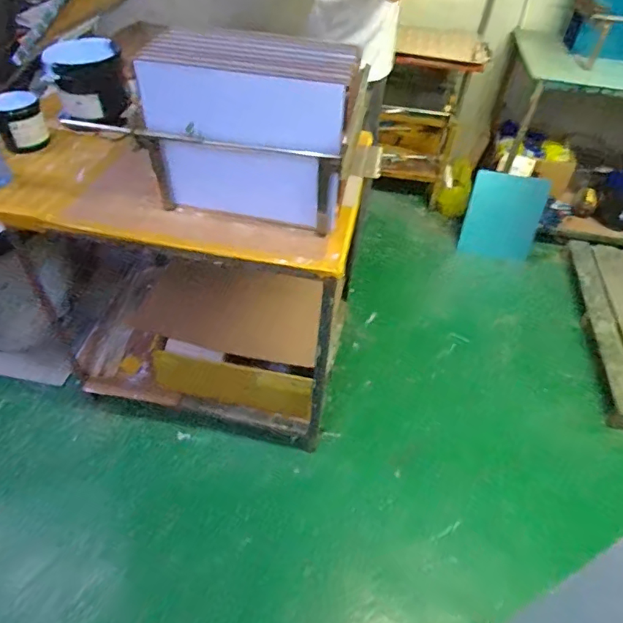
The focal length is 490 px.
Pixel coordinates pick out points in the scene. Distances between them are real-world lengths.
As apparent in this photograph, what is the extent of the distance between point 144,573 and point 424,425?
969 mm

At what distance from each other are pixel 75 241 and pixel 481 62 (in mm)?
1792

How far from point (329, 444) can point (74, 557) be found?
79.6cm

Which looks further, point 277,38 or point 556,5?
point 556,5

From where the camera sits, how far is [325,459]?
162.8 centimetres

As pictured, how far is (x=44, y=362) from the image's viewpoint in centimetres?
173.7

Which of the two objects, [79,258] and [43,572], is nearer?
[43,572]

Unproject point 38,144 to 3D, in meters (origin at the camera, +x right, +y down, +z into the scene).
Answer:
(-0.718, -0.442, 1.249)

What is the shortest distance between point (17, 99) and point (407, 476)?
5.082ft

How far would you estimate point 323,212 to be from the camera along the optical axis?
1008 millimetres

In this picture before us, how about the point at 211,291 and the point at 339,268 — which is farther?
the point at 211,291

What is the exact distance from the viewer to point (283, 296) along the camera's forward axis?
212.6cm

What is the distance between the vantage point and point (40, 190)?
1.108m

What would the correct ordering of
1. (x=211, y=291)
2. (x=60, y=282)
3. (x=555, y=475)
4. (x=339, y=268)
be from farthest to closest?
(x=211, y=291), (x=60, y=282), (x=555, y=475), (x=339, y=268)

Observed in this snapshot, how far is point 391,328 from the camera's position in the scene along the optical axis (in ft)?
6.735

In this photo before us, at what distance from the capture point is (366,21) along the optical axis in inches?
62.74

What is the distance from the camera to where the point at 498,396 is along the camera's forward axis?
184.2cm

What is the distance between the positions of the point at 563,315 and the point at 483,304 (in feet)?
1.075

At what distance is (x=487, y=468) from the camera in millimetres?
1611

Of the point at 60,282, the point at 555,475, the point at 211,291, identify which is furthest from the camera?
the point at 211,291

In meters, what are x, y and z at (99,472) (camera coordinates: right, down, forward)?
(-0.664, 0.498, 1.579)

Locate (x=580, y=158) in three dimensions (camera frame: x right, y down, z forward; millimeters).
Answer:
(1300, -743, 2313)

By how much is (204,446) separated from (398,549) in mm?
665
